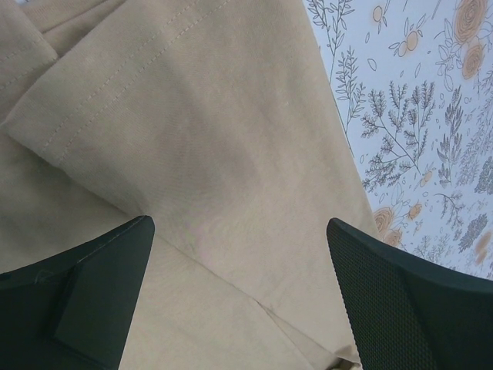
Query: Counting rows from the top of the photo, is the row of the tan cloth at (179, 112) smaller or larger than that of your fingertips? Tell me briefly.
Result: The row number is smaller for the tan cloth at (179, 112).
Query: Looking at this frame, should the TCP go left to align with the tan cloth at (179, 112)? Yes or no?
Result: yes
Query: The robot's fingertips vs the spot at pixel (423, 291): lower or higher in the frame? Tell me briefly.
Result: In the frame, the robot's fingertips appear higher than the spot at pixel (423, 291).
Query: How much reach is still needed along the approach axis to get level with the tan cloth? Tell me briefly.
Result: 0.043m forward.
